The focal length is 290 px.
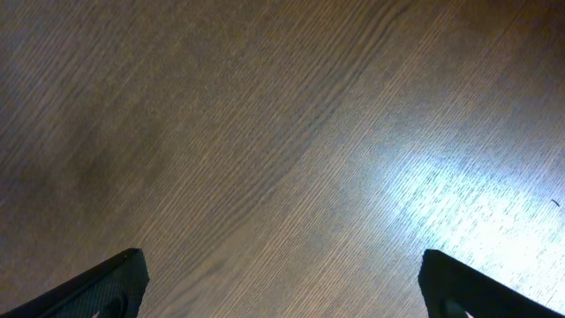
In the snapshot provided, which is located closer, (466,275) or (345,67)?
(466,275)

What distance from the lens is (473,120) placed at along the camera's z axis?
0.254m

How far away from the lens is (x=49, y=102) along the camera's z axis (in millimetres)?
222

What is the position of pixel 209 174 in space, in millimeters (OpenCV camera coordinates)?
(-58, 14, 236)

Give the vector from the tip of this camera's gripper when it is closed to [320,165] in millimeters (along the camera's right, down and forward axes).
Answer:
(34, -28, 149)

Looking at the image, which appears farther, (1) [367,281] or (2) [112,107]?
(1) [367,281]

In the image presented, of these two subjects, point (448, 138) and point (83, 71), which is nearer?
point (83, 71)

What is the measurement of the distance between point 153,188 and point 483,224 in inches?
11.55

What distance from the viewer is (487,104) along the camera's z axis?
0.254 meters

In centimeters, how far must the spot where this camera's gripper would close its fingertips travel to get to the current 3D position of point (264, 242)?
15.3

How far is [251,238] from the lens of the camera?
0.793 ft

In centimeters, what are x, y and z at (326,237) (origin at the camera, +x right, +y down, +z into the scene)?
(4.0, 6.8, 24.7)

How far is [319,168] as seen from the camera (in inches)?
9.58

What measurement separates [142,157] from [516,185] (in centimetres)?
33.1

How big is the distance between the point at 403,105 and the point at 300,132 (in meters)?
0.093

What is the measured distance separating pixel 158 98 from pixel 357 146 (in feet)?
0.554

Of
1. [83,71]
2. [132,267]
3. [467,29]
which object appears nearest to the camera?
[132,267]

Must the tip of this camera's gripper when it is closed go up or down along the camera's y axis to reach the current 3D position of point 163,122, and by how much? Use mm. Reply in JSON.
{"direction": "up", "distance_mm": 64}

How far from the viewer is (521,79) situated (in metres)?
0.256

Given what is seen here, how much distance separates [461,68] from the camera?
0.251m

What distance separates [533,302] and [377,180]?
7.50 inches

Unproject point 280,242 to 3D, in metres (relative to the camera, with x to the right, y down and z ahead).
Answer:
(0.000, 0.072, 0.244)

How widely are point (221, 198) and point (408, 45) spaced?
0.677ft

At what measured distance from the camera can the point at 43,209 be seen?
226 mm

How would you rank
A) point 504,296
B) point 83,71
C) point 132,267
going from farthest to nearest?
point 83,71
point 132,267
point 504,296

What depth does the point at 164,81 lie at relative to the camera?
23.0cm

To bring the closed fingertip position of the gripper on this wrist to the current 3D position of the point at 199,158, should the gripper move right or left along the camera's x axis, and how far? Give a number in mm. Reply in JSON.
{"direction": "left", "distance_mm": 66}
